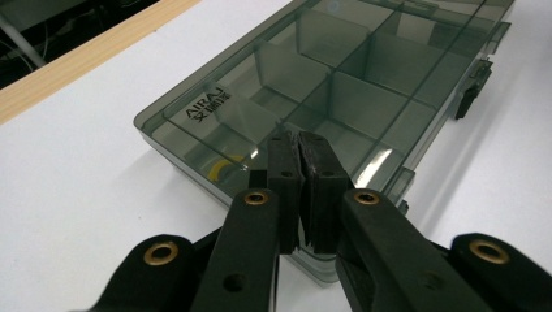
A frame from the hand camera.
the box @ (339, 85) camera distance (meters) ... 0.17
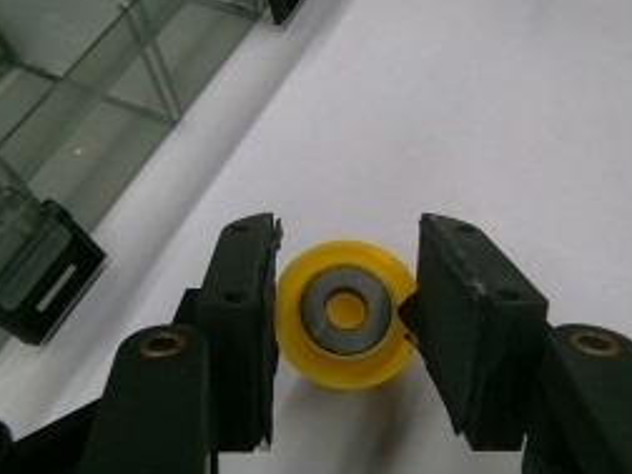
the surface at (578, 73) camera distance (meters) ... 0.16
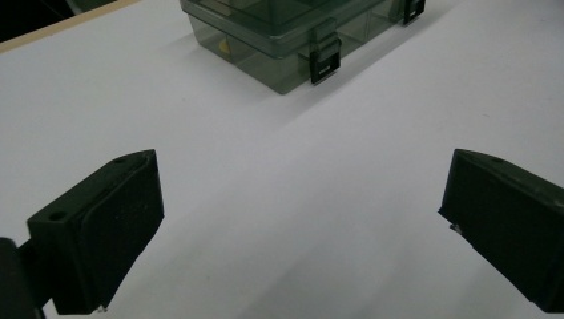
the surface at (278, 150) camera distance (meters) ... 0.18
